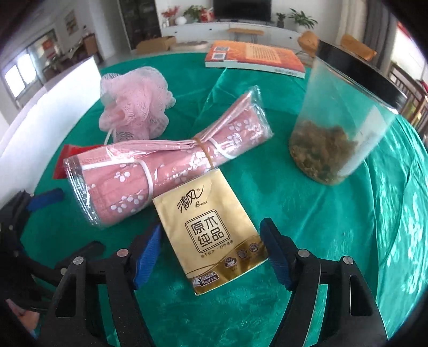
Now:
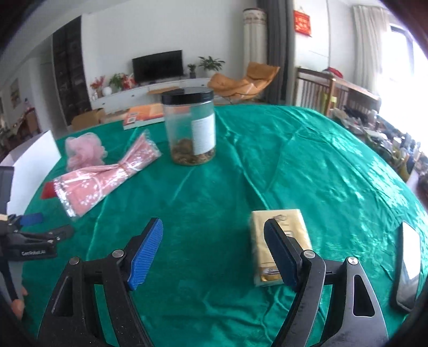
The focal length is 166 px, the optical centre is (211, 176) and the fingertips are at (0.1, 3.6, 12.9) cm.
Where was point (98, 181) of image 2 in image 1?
[149, 171]
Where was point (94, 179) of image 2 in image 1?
[141, 166]
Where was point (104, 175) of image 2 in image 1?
[165, 160]
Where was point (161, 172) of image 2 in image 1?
[273, 179]
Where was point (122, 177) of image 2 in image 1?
[200, 168]
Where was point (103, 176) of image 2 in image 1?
[160, 163]
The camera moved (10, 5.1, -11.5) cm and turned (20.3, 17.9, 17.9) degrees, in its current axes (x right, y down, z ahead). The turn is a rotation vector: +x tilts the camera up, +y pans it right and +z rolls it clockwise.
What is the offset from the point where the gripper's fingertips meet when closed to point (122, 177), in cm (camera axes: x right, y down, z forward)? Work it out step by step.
Same point in image 1: (200, 168)
Lens distortion: significant, but it mostly cancels in the depth
With the camera's turn undone = (200, 168) rotated by (-20.3, -17.9, -17.9) degrees = (151, 243)
Disparity in y = 243 - 177 = 66 px
Pixels from centre = 243 - 176 = 67 px
Depth = (focal length * move down - pixels from centre * move ahead) / disparity = (166 * 5.1 - 67 * (-11.5)) / 66 = (846.6 - (-770.5)) / 66 = 1617.1 / 66 = 24.5 cm
Right of the camera: about -14.7 cm
Down from the camera: about 0.0 cm
From the fingertips = (right, down, depth) - fingertips = (-14.7, 0.0, 24.5) - (0.1, 3.6, 12.9) = (-14.8, -3.6, 11.6) cm
Would closing now pinch that exact spot? no
